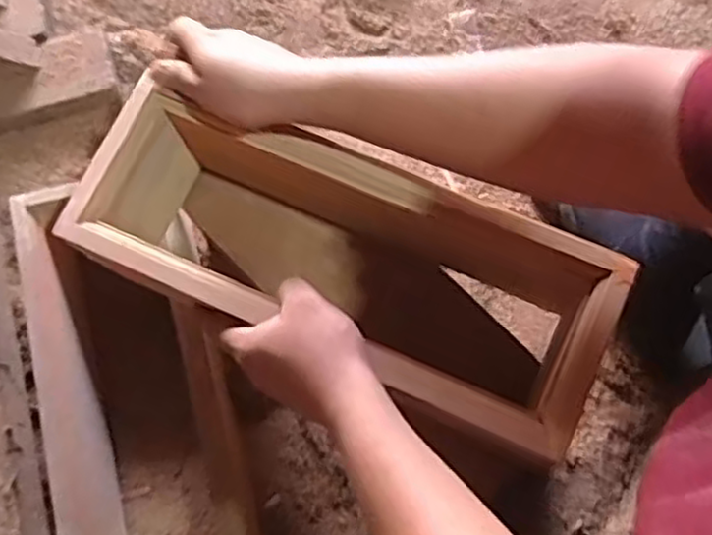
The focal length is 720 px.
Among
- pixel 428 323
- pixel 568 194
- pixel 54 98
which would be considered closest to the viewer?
pixel 568 194

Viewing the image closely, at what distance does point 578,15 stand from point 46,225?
0.67 m

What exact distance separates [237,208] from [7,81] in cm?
35.2

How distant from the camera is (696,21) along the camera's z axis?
33.49 inches

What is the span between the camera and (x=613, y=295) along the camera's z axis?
491 mm

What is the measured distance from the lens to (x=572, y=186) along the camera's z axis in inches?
17.43

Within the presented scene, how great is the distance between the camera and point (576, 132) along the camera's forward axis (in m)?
0.43

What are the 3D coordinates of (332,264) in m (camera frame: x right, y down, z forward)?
(-0.021, -0.003, 0.640)

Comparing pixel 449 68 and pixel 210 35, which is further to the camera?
pixel 210 35

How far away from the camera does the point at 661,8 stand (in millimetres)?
873

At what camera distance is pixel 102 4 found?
0.90 metres

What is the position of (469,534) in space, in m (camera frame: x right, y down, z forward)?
(0.061, 0.143, 0.387)

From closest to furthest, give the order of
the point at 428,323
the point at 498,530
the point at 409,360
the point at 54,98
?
the point at 498,530
the point at 409,360
the point at 428,323
the point at 54,98

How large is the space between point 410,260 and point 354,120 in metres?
0.17

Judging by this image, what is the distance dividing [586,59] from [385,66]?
130mm

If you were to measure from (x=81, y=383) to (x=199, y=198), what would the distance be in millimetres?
210

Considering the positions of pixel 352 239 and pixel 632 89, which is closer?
pixel 632 89

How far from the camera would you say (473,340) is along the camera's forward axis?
618 millimetres

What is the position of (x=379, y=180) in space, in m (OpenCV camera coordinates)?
(0.017, -0.064, 0.536)

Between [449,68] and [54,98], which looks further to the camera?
[54,98]

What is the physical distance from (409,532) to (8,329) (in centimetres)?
37.6

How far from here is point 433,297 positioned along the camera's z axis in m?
0.62

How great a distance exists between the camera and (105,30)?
0.89m
